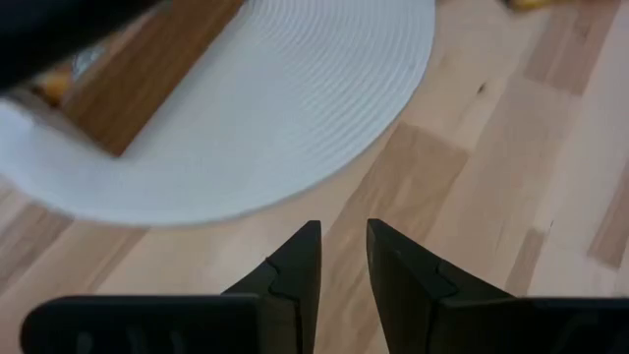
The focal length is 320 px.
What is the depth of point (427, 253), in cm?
7.9
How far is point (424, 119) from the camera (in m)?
0.212
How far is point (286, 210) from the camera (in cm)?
19.4
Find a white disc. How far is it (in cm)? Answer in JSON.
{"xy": [294, 108], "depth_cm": 22.1}
